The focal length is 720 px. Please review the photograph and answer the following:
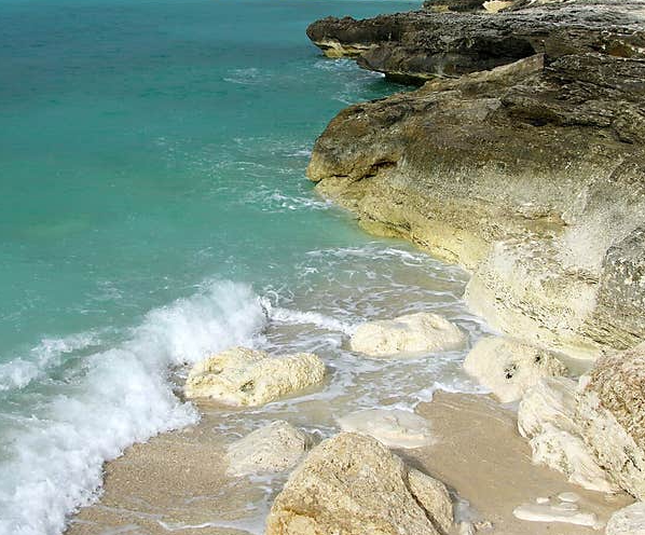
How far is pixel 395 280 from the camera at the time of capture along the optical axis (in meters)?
8.24

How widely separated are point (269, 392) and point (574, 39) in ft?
36.7

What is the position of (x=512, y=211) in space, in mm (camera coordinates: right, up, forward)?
(2171, 635, 8155)

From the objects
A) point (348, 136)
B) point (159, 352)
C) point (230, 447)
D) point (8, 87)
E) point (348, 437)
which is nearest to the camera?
point (348, 437)

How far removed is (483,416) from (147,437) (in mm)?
2562

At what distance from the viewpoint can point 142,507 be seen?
15.4 feet

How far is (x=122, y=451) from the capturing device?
5361 mm

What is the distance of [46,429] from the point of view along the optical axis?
5486 mm

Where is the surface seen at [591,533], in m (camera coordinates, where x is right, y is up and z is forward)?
(1.55, -1.53, 4.22)

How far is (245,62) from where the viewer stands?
2758cm

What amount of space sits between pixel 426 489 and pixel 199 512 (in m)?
1.43

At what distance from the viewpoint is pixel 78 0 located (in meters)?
70.3

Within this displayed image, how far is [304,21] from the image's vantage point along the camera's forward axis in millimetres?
45741

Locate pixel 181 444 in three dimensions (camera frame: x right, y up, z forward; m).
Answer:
(-1.03, -1.30, 5.39)

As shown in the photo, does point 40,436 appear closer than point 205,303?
Yes

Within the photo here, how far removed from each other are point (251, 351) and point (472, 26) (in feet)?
52.9

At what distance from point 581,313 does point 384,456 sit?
9.88 feet

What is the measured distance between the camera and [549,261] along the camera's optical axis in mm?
7001

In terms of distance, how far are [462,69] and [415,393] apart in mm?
15256

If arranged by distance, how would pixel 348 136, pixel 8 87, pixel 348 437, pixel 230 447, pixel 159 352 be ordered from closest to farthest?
pixel 348 437, pixel 230 447, pixel 159 352, pixel 348 136, pixel 8 87

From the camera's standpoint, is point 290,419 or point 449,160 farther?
point 449,160

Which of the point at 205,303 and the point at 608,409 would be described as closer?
the point at 608,409

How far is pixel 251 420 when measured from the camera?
5.68m
